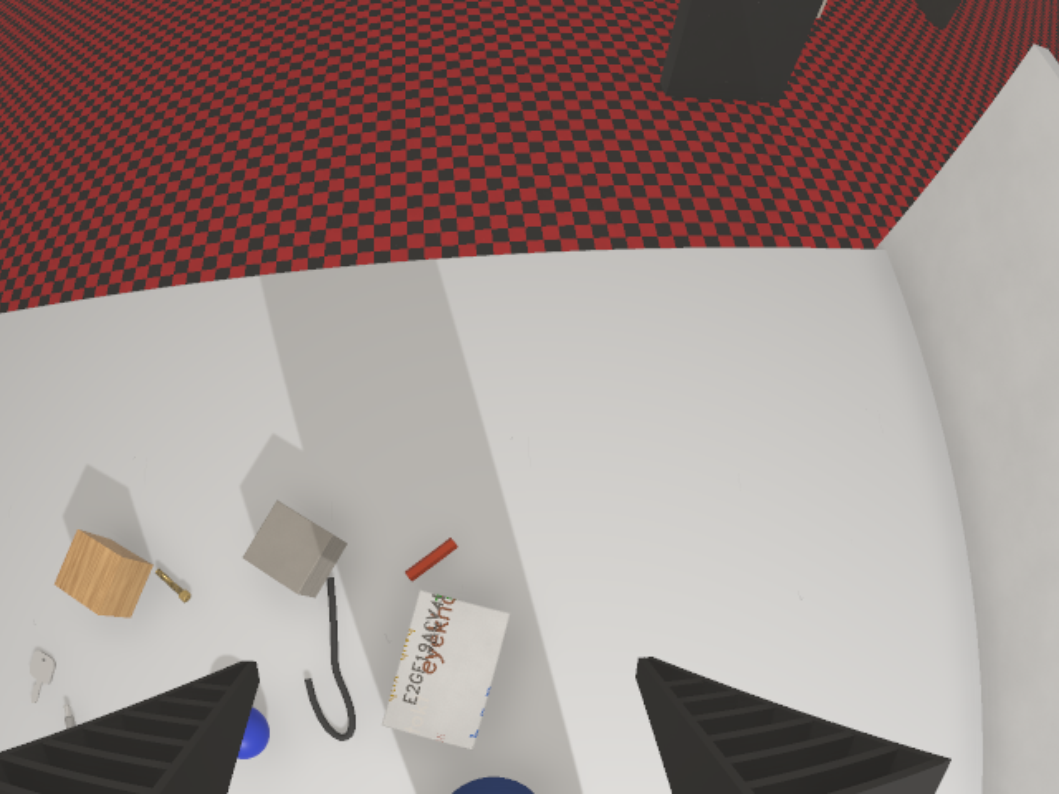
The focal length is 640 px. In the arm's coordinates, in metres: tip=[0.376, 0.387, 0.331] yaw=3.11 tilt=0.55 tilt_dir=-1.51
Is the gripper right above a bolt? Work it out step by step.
Bolt: at (174, 586)
Where the gripper would land: (474, 640)
Error right in the picture ≈ -0.239 m
Error up in the picture ≈ 0.034 m
Picture right, in the arm's axes = (cos(yaw), sin(yaw)) = (cos(3.11), sin(3.11)) = (-1.000, 0.032)
Picture up, in the arm's axes = (-sin(yaw), cos(yaw)) = (-0.032, -1.000)
Move = error right × picture right + error up × picture up = -0.239 × (-1.000, 0.032) + 0.034 × (-0.032, -1.000) = (0.238, -0.042) m
Target = tip + move = (0.376, 0.387) + (0.238, -0.042) = (0.614, 0.345) m
Distance to move = √(0.238² + (-0.042)²) = 0.242 m
Lined up (within 0.02 m)? 0.242 ≥ 0.02, so no
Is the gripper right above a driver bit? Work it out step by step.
Driver bit: at (431, 559)
Where the gripper would land: (474, 640)
Error right in the picture ≈ -0.032 m
Error up in the picture ≈ 0.060 m
Picture right, in the arm's axes = (cos(yaw), sin(yaw)) = (cos(3.11), sin(3.11)) = (-1.000, 0.032)
Picture up, in the arm's axes = (-sin(yaw), cos(yaw)) = (-0.032, -1.000)
Move = error right × picture right + error up × picture up = -0.032 × (-1.000, 0.032) + 0.060 × (-0.032, -1.000) = (0.030, -0.061) m
Target = tip + move = (0.376, 0.387) + (0.030, -0.061) = (0.406, 0.326) m
Distance to move = √(0.030² + (-0.061)²) = 0.068 m
Lined up (within 0.02 m)? 0.068 ≥ 0.02, so no
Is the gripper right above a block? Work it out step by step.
Block: at (103, 574)
Where the gripper would land: (474, 640)
Error right in the picture ≈ -0.281 m
Error up in the picture ≈ 0.036 m
Picture right, in the arm's axes = (cos(yaw), sin(yaw)) = (cos(3.11), sin(3.11)) = (-1.000, 0.032)
Picture up, in the arm's axes = (-sin(yaw), cos(yaw)) = (-0.032, -1.000)
Move = error right × picture right + error up × picture up = -0.281 × (-1.000, 0.032) + 0.036 × (-0.032, -1.000) = (0.280, -0.045) m
Target = tip + move = (0.376, 0.387) + (0.280, -0.045) = (0.656, 0.342) m
Distance to move = √(0.280² + (-0.045)²) = 0.284 m
Lined up (within 0.02 m)? 0.284 ≥ 0.02, so no
